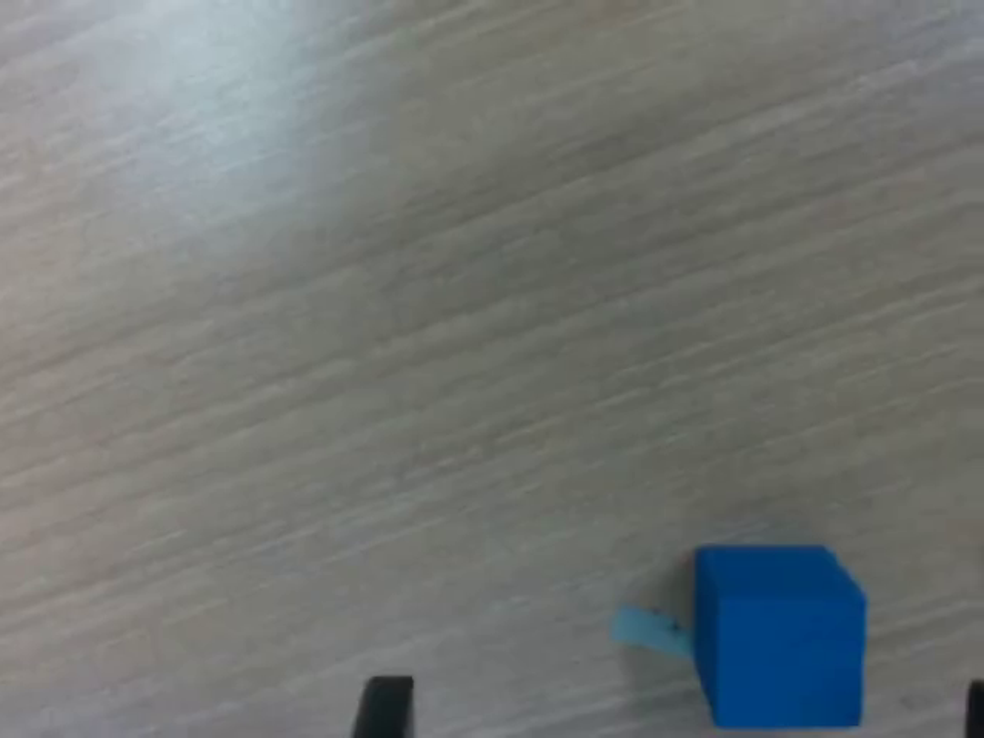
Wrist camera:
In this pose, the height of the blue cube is 2.8 cm.
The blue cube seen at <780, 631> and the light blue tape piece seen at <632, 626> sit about 3.7 cm from each other.
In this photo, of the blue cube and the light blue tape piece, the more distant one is the light blue tape piece.
